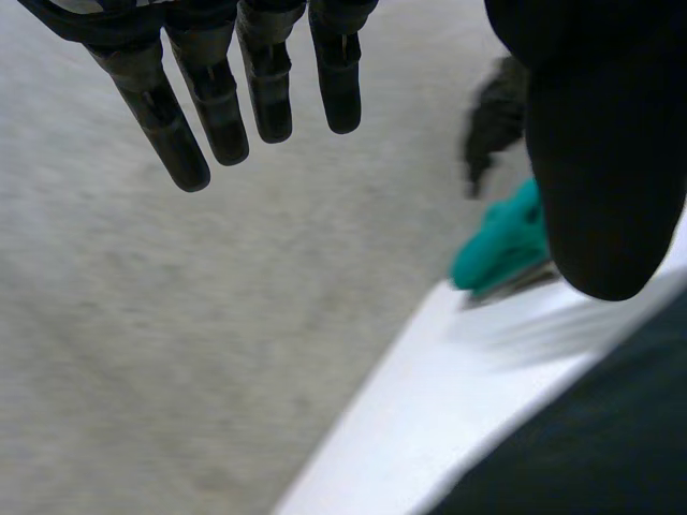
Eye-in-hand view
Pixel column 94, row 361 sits 0.606 meters from the camera.
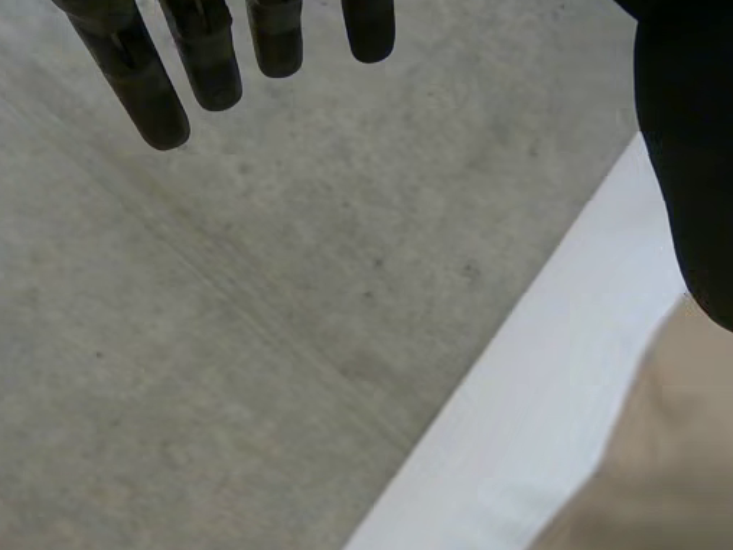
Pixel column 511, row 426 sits 0.485 meters from the camera.
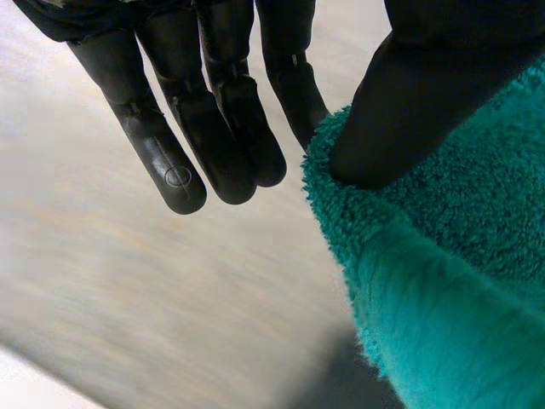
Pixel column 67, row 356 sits 0.572 meters from the camera.
